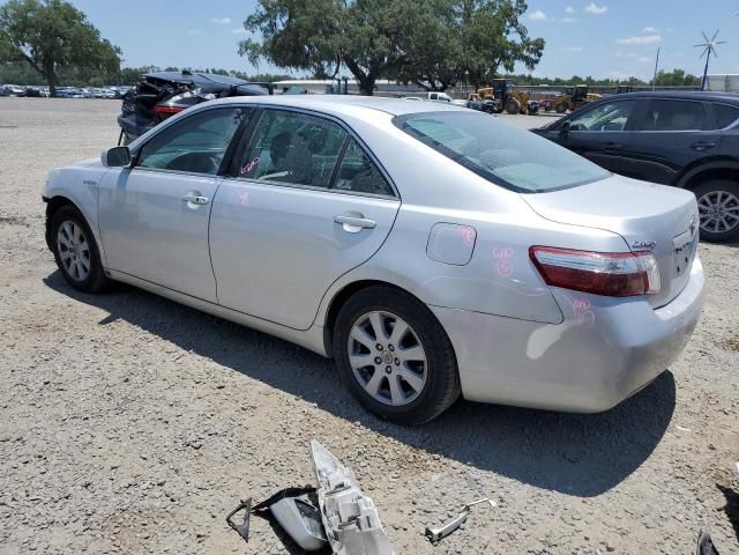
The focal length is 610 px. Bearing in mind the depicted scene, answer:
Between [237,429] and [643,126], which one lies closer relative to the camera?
[237,429]

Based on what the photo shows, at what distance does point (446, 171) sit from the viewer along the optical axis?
2.91 meters

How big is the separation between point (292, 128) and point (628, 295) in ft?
6.72

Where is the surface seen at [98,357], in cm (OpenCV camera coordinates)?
(-171, 51, 387)

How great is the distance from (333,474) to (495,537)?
0.69 meters

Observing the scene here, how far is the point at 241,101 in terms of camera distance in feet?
12.6

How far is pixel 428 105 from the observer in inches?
145

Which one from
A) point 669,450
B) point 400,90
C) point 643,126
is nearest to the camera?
point 669,450

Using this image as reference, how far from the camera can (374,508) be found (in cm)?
234

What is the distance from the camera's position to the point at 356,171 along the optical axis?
3201 millimetres

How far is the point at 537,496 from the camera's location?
2662 mm

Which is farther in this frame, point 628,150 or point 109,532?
point 628,150

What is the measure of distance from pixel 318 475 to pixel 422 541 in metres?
0.49

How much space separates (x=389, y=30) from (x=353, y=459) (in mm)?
58262

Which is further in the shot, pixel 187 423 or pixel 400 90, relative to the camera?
pixel 400 90

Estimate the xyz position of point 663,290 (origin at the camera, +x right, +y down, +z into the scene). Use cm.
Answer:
(131, 6, 273)

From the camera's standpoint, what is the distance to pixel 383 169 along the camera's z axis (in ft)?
10.1

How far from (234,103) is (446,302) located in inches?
79.7

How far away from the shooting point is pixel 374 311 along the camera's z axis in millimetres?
3025

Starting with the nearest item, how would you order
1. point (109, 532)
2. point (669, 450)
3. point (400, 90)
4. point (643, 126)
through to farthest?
point (109, 532), point (669, 450), point (643, 126), point (400, 90)

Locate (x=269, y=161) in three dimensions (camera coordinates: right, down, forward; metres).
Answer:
(-0.59, -0.68, 3.60)

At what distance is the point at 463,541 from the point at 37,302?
3856 millimetres

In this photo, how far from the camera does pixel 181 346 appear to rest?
406cm
